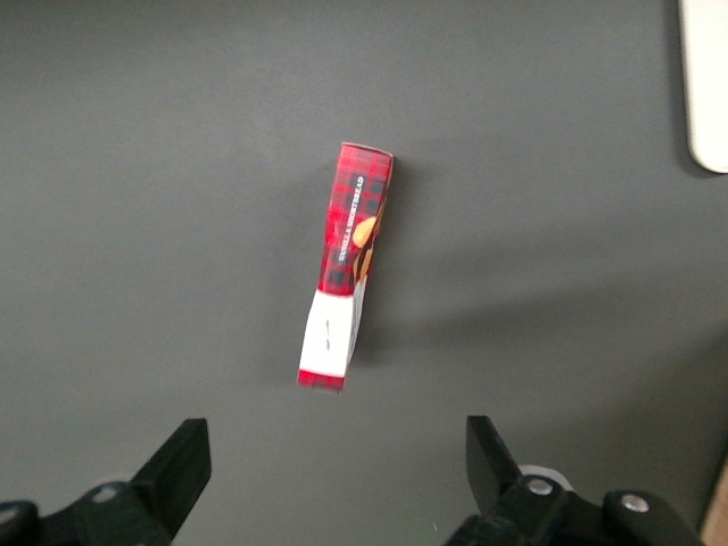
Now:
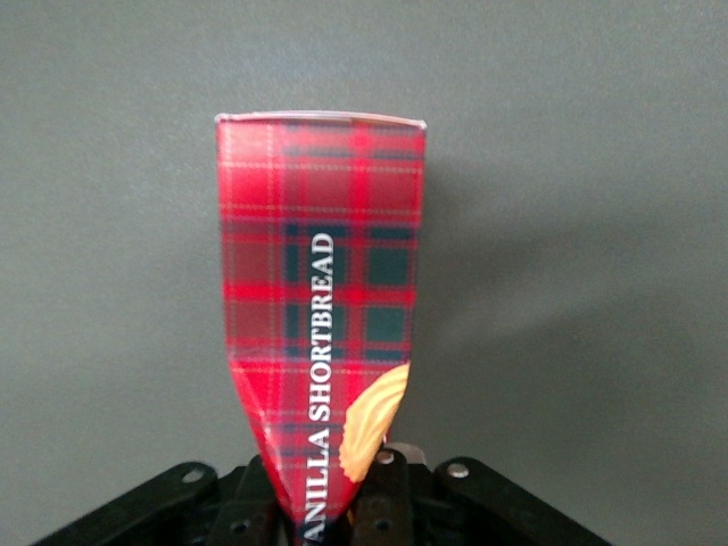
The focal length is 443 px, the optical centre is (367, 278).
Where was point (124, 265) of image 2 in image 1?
[257, 189]
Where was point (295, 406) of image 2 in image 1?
[344, 221]
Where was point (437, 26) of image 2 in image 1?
[404, 100]
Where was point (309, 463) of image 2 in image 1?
[344, 236]
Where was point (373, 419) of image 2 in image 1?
[365, 230]
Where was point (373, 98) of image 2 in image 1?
[375, 127]
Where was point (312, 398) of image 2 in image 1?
[348, 221]
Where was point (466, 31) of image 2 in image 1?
[416, 104]
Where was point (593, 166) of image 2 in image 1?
[465, 165]
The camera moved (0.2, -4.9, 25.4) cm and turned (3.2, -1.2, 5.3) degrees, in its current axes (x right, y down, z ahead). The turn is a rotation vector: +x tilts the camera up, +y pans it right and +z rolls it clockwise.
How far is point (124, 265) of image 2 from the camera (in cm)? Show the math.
Same point in image 1: (257, 189)
Lens distortion: small
Corrected for the turn = (257, 189) rotated by (-3.2, 1.2, -5.3) degrees = (261, 225)
Parallax in x = 261 - 124 = 137 px
Pixels from centre = 261 - 367 = -106 px
Depth = (focal length * move right - pixels from centre * move ahead) / parallax = (443 * 0.2 - (-106) * 25.4) / 137 = (88.6 - (-2692.4)) / 137 = 2781 / 137 = 20.3 cm
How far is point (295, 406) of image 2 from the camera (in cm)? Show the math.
Same point in image 1: (344, 221)
Lens distortion: small
Corrected for the turn = (344, 221) rotated by (-3.2, 1.2, -5.3) degrees = (349, 248)
Parallax in y = 248 - 406 = -158 px
Pixels from centre = 248 - 278 = -30 px
Depth = (focal length * move down - pixels from centre * move ahead) / parallax = (443 * (-4.9) - (-30) * 25.4) / (-158) = (-2170.7 - (-762)) / (-158) = -1408.7 / (-158) = 8.9 cm
